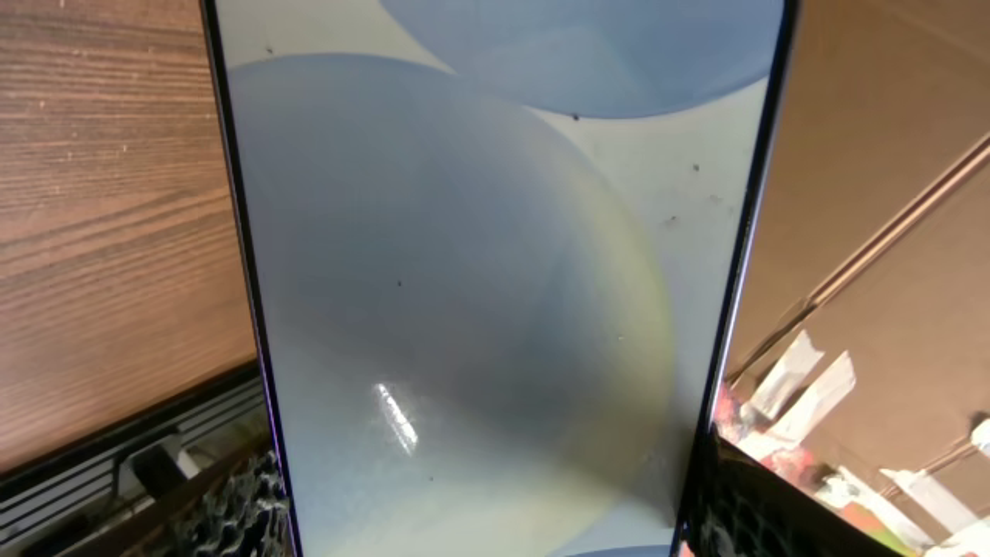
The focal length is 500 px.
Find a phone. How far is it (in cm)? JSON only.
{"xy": [500, 152], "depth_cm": 7.0}
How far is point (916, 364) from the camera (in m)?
0.787
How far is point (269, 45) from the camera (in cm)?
6.4
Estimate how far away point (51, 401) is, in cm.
31.0
